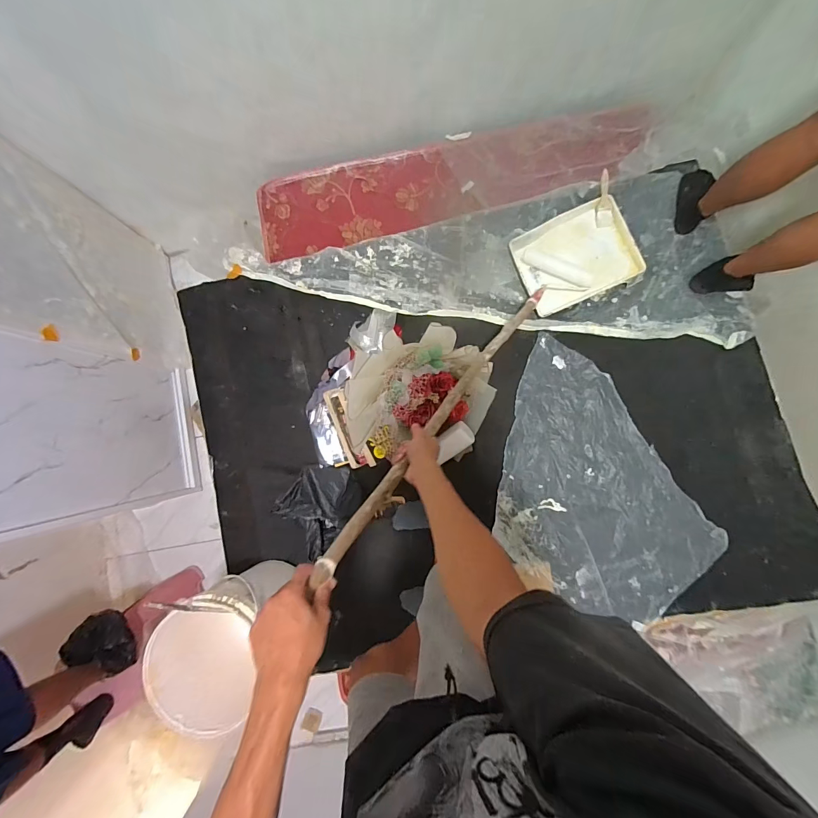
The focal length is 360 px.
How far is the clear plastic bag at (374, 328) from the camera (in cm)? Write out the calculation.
Edges: (381, 309), (356, 352)
Actual span across the line of sight: about 16.7 cm
Span in pixels = sqrt((381 - 356)^2 + (352 - 309)^2) = 50 px
Depth = focal length * actual span / span in pixels = 360 * 16.7 / 50 = 120.2 cm
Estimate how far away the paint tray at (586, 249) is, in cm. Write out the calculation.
Edges: (521, 282), (630, 232)
Actual span across the line of sight: about 40.2 cm
Span in pixels = sqrt((630 - 521)^2 + (282 - 232)^2) = 120 px
Depth = focal length * actual span / span in pixels = 360 * 40.2 / 120 = 120.6 cm
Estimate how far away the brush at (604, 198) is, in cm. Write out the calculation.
Edges: (603, 169), (603, 227)
Actual span across the line of sight: about 19.2 cm
Span in pixels = 227 - 169 = 58 px
Depth = focal length * actual span / span in pixels = 360 * 19.2 / 58 = 119.2 cm
